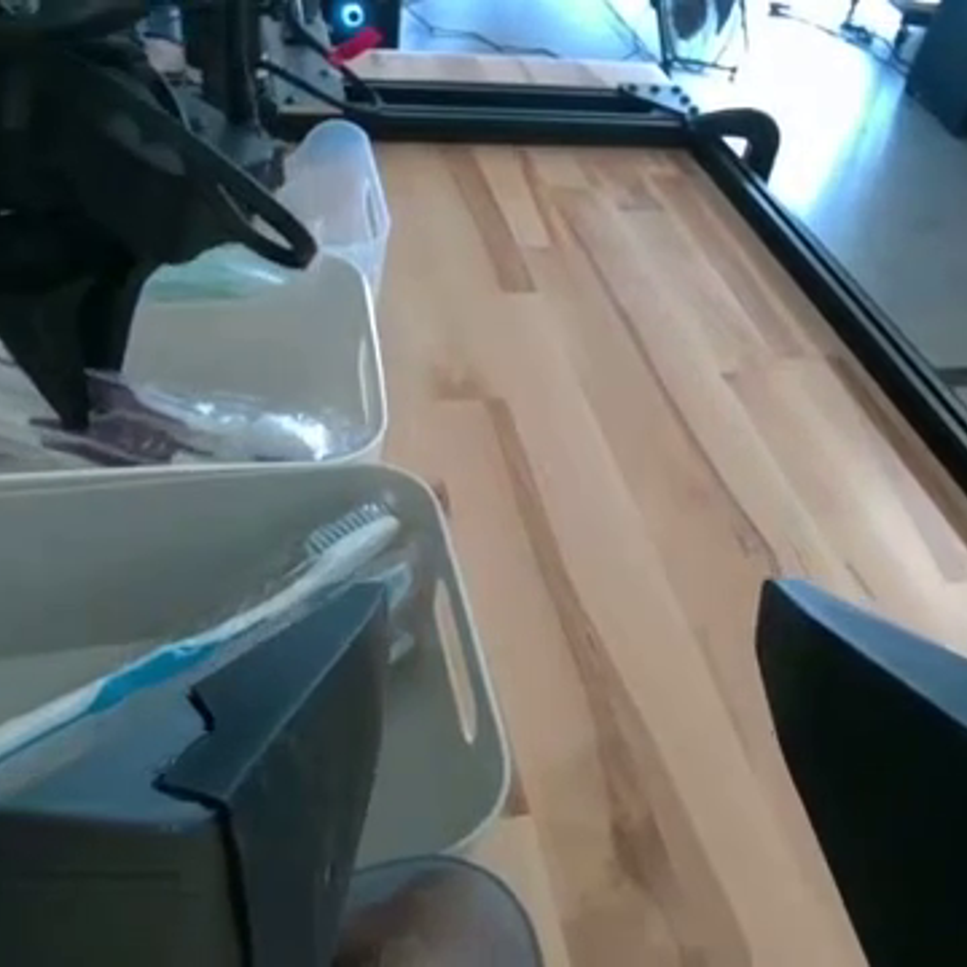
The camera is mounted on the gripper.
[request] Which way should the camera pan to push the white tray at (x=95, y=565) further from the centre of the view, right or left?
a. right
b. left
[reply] a. right
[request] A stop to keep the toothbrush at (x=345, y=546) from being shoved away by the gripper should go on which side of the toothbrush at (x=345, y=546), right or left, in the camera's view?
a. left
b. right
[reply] a. left
